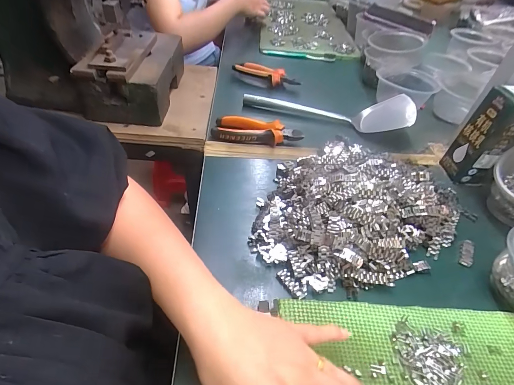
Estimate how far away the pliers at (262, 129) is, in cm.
49.8
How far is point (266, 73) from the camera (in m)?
0.626
